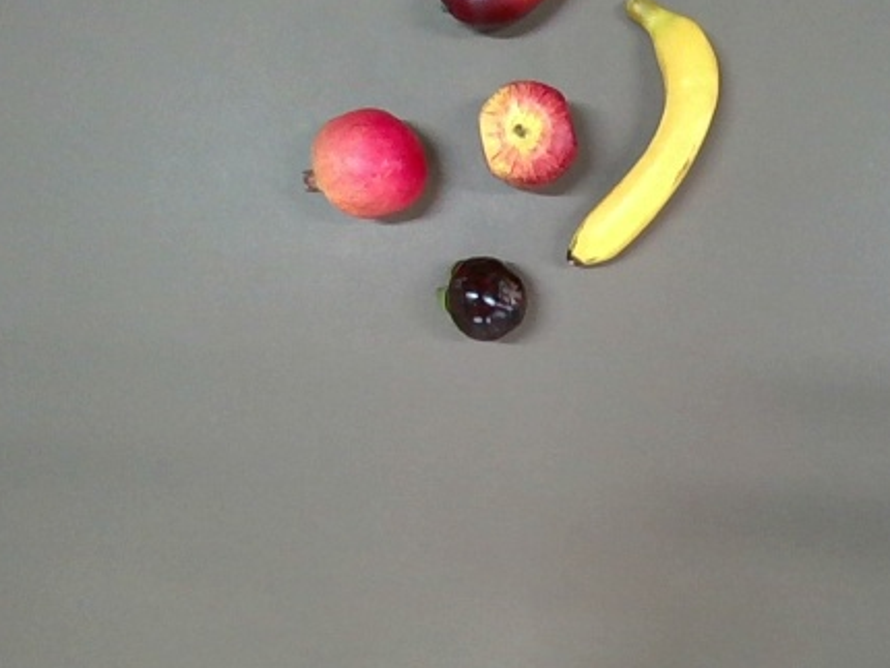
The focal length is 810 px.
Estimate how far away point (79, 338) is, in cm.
65.7
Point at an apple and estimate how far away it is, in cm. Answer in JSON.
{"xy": [528, 131], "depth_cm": 53.7}
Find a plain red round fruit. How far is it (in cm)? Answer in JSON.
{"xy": [371, 166], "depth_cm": 54.9}
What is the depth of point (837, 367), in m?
0.61
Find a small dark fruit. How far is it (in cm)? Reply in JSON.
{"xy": [487, 296], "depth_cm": 57.5}
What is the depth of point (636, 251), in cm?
60.8
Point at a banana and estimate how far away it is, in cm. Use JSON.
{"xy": [665, 133], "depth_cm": 55.8}
